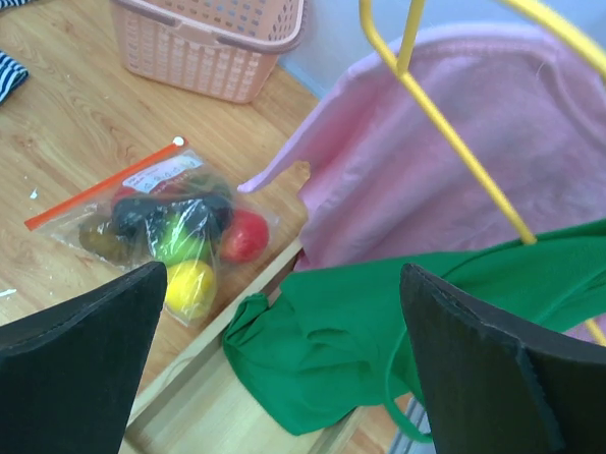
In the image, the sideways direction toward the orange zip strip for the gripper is left.
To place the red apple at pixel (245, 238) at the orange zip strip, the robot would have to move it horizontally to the left in the image.
